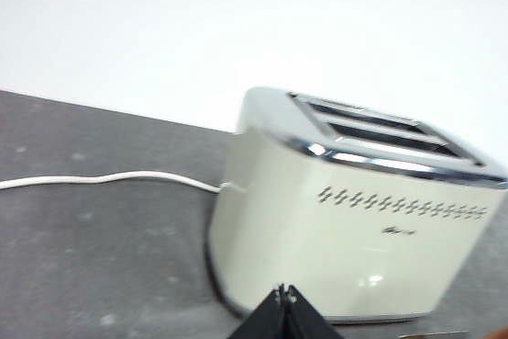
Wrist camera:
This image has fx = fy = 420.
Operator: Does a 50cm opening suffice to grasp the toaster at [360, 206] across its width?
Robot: yes
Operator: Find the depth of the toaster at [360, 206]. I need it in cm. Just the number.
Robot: 32.1
